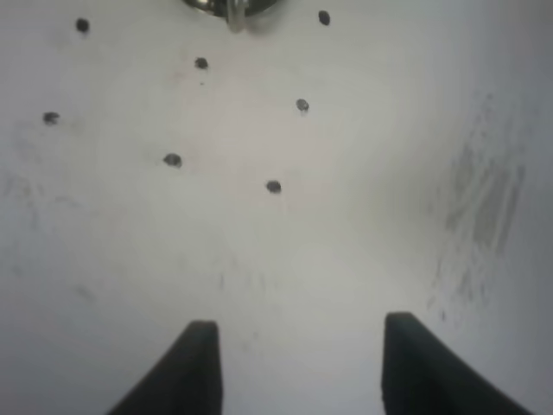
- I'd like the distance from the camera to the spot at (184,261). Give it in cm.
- 36.0 cm
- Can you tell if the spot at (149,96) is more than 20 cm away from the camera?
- yes
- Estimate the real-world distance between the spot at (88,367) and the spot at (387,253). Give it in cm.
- 21.3 cm
